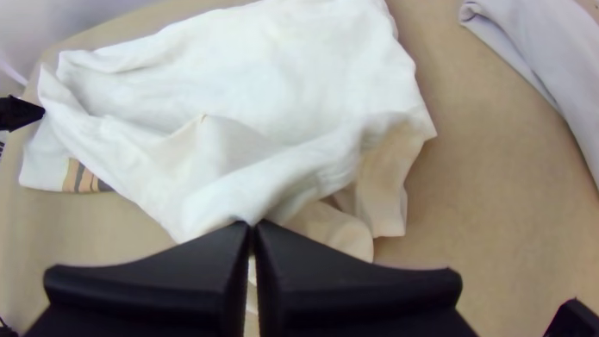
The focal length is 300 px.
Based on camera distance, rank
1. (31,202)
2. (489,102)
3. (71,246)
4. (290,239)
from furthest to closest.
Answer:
(31,202)
(71,246)
(489,102)
(290,239)

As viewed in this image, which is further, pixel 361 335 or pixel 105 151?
pixel 105 151

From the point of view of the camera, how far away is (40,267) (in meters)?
0.31

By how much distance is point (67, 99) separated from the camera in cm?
34.9

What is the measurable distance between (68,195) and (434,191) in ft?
1.50

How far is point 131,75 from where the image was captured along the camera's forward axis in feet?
1.13

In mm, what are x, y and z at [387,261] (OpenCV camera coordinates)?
(73, 75, 225)

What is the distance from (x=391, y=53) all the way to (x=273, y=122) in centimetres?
12.2

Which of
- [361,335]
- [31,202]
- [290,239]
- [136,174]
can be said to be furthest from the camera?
[31,202]

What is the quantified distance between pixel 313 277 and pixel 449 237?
0.21m

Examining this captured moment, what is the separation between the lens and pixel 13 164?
412 millimetres

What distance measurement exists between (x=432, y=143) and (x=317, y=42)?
13.8cm

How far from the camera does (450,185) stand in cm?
22.8

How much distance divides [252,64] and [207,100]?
6.3 centimetres

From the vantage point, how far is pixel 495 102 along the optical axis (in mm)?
234

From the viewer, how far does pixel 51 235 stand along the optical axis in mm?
322

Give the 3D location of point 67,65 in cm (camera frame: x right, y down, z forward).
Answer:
(-41.7, -18.7, 39.3)

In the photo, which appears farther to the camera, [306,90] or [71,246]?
[71,246]

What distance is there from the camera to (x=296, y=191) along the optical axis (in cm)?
11.7

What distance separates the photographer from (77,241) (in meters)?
0.30

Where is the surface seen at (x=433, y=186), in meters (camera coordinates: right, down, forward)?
(0.113, 0.016, 0.232)

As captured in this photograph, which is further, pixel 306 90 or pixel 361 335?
pixel 306 90

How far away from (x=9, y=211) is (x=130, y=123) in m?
0.42
